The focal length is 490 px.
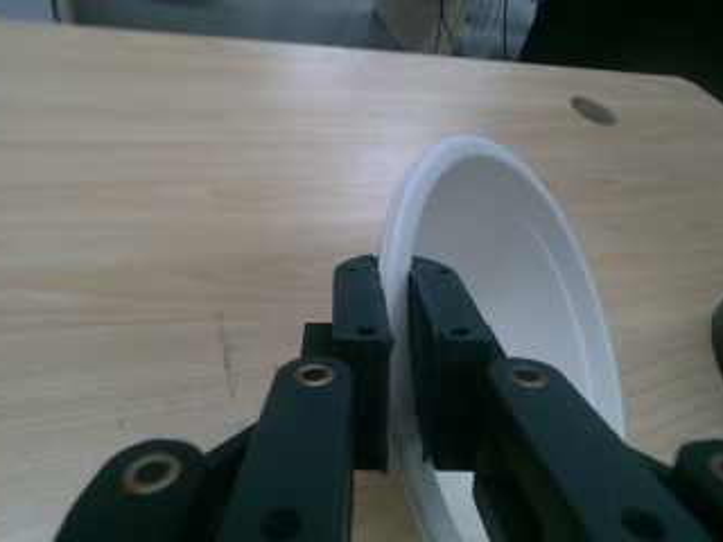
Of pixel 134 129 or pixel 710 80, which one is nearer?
pixel 134 129

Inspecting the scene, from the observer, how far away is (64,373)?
19.0 centimetres

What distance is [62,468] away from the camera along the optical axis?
170 mm

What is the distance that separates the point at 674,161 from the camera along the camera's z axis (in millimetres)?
480

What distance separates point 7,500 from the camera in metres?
0.16

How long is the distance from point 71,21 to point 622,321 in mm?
1475

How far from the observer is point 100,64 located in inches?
12.86

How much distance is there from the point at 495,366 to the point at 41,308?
0.670 ft

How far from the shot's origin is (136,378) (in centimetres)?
19.8

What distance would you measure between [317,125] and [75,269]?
0.636 ft

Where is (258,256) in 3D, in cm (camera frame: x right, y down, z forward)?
(-5.4, -0.8, 25.7)

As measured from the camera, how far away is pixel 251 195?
0.29 metres

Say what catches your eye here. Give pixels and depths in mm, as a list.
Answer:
- bowl (504, 306): 209 mm

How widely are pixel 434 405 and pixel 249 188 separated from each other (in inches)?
9.17

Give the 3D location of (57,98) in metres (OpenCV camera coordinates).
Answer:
(-0.187, -0.107, 0.293)

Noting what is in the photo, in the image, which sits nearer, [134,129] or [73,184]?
[73,184]

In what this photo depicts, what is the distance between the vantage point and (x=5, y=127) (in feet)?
0.87

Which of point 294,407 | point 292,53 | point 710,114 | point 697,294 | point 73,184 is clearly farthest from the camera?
point 710,114
